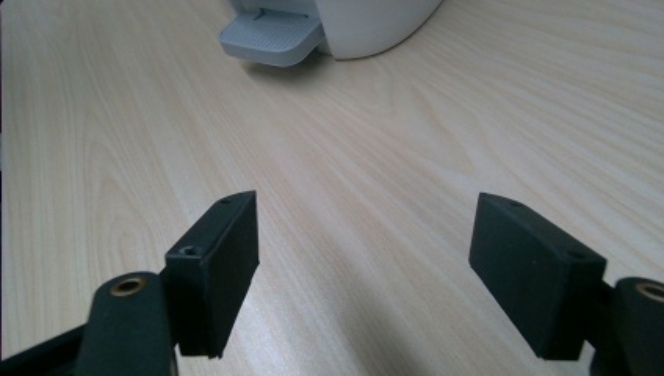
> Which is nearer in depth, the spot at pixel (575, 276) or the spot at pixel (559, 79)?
the spot at pixel (575, 276)
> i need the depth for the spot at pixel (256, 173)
19.0 centimeters
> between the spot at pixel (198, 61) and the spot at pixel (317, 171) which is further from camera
the spot at pixel (198, 61)
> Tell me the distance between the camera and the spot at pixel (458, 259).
14.1 centimeters
